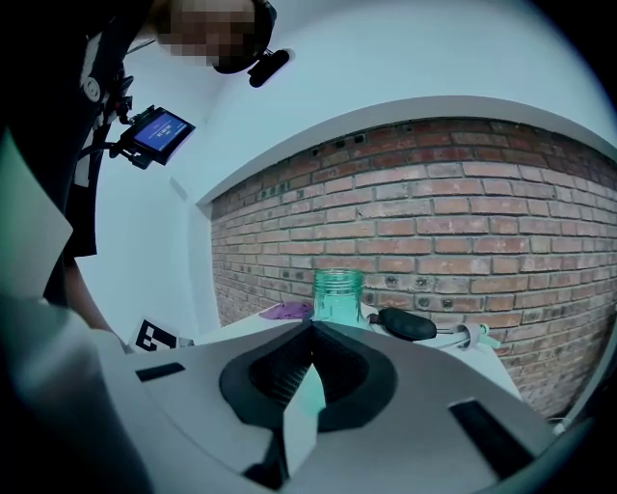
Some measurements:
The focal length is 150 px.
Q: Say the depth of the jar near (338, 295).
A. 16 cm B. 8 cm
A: A
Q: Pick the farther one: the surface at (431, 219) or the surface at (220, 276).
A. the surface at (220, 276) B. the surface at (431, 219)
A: A
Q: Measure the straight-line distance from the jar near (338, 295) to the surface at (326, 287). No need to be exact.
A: 2 cm
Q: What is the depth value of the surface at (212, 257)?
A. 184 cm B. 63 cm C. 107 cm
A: C
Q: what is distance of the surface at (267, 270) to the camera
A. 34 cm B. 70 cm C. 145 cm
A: B
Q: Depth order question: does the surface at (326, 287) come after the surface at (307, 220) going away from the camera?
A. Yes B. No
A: B
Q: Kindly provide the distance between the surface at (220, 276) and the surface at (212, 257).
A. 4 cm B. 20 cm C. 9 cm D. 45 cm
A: B
